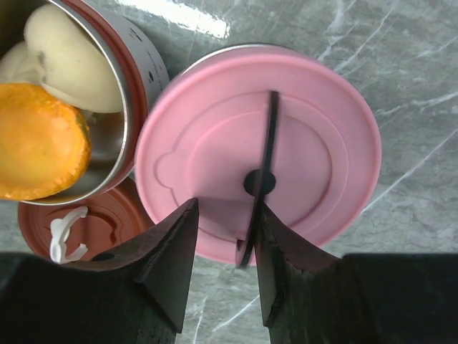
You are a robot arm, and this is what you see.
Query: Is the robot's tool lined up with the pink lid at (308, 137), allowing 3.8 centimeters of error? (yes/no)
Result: no
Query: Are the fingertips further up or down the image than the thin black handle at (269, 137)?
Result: down
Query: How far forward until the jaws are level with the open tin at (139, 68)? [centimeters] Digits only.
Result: 5.3
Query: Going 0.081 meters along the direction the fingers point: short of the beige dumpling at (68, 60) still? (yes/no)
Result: no
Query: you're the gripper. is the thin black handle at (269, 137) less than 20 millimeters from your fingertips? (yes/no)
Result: no
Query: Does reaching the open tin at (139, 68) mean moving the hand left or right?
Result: left
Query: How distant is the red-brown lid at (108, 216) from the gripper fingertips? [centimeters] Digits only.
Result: 13.4
